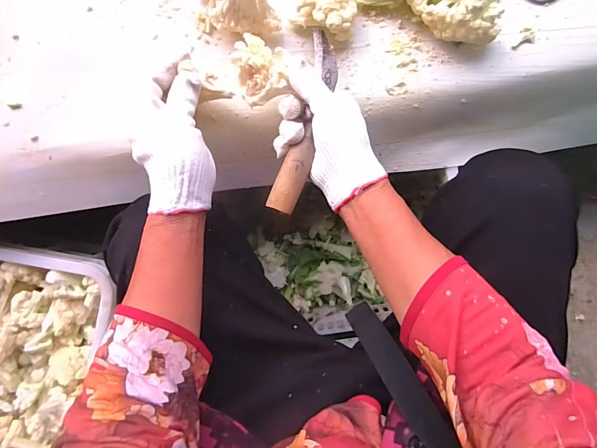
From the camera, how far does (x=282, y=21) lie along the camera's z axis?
0.385 meters

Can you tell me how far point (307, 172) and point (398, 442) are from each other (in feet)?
0.851

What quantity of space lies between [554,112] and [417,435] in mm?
412

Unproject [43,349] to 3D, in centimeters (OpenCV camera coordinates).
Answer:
(-35.5, 17.2, 53.9)

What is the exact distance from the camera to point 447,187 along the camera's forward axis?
1.392ft

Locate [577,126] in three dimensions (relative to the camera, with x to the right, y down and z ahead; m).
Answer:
(0.372, -0.130, 0.453)

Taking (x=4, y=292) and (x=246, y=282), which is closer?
(x=246, y=282)

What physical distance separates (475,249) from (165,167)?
12.06 inches

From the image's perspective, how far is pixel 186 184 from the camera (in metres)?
0.319

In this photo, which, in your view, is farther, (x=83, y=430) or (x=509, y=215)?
(x=509, y=215)

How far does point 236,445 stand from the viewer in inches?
14.30

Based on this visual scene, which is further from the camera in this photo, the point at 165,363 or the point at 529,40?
the point at 529,40

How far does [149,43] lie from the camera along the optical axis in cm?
40.0

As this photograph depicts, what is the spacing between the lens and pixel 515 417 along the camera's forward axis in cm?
23.7

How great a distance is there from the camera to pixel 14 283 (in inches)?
21.14

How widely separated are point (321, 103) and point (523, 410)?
27.9 centimetres

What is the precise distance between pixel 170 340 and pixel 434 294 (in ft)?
0.719

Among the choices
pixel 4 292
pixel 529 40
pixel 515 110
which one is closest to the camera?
pixel 529 40

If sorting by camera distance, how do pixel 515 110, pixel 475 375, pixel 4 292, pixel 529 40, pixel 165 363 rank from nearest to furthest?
1. pixel 475 375
2. pixel 165 363
3. pixel 529 40
4. pixel 515 110
5. pixel 4 292

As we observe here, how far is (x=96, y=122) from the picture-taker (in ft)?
1.349

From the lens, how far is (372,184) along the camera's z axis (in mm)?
315

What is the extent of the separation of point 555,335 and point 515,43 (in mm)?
317

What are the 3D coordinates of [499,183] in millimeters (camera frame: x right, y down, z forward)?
(201, -42, 348)
